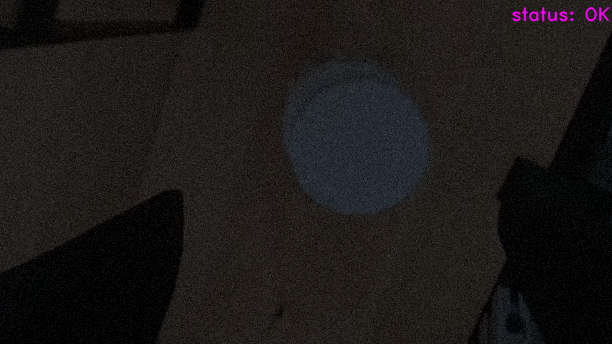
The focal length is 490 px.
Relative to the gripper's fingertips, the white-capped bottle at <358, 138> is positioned 1 cm to the right, 0 cm up and 4 cm forward.
